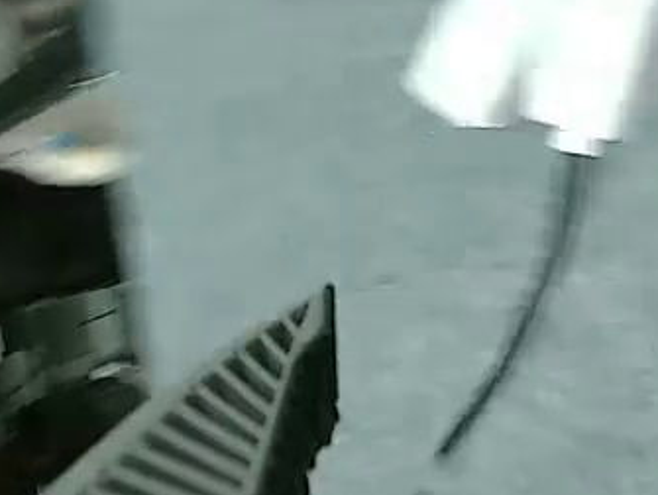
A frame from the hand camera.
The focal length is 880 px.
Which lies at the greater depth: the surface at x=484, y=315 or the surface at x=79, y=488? The surface at x=484, y=315.
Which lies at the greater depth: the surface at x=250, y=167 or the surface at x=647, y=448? The surface at x=250, y=167.
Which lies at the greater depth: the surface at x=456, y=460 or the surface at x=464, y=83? The surface at x=456, y=460.
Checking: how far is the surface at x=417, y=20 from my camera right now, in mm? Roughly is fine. 297 millimetres.
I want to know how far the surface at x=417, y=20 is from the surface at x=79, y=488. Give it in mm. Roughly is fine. 234 millimetres.
